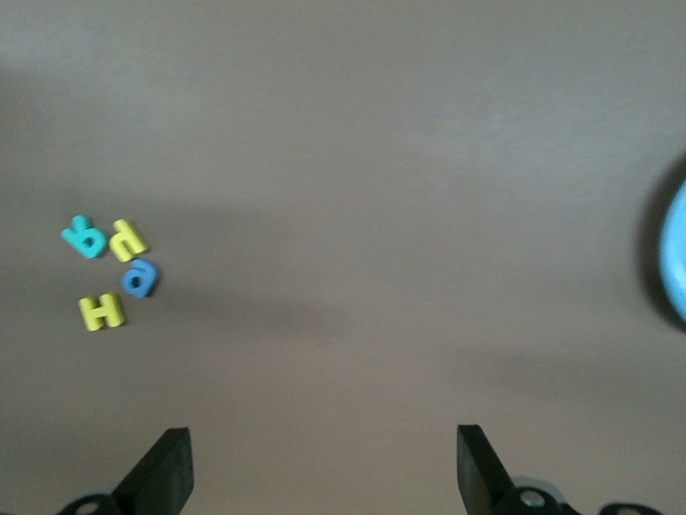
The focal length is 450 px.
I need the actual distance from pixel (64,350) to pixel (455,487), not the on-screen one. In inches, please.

16.1

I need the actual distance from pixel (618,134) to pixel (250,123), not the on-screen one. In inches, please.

12.5

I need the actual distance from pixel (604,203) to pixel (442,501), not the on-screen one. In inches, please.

13.1

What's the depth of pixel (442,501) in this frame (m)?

0.454

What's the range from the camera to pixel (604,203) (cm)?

39.4

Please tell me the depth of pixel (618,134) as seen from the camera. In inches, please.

15.1

